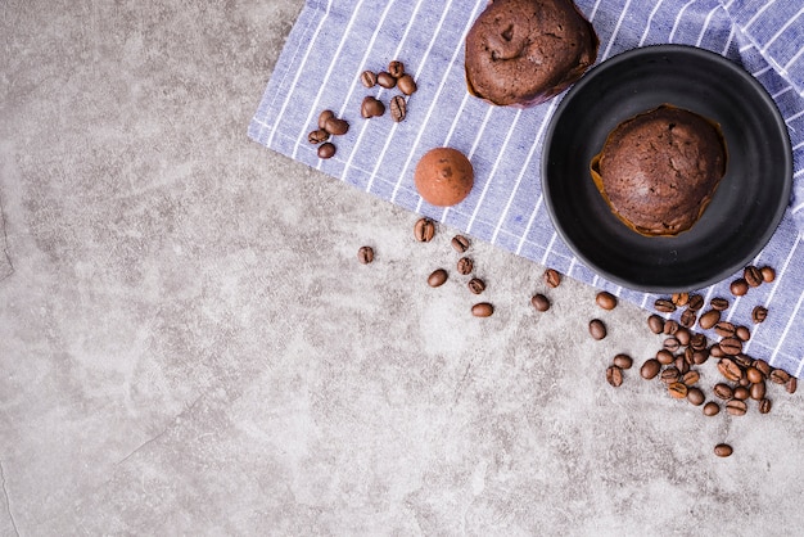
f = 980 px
The distance from the black ceramic plate @ (732, 197) to point (339, 68) is 0.25m.
The estimated depth of the chocolate muffin @ (660, 170) from the camera is 0.54m.
The distance from the camera to the black ceramic plate is 0.58m.
Point (199, 418) has a depth from the camera of 0.66m.
Point (231, 188) has a depth from the camera of 0.65m.
The distance between the lens and point (502, 144) is 0.61m.
